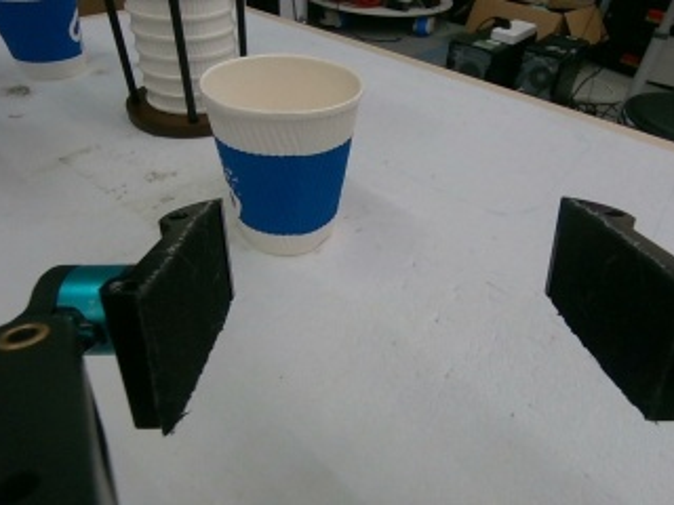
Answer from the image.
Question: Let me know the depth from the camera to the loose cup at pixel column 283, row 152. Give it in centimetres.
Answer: 21.6 centimetres.

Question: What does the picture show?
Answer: An open black gripper faces a white and blue paper cup on a pale table, with more cups behind it.

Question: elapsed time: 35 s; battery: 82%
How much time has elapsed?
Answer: 35 seconds

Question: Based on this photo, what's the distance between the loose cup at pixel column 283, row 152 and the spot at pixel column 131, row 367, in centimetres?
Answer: 15.7 centimetres.

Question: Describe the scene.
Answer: Two black gripper jaws are open over a pale, slightly marked tabletop, with a white paper cup with a blue band just beyond them. Behind it are a stack of white cups in a holder with dark rods and part of another blue-banded cup. The background is cluttered, with black equipment, cables and a cardboard box.

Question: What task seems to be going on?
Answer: Probably picking up a paper cup

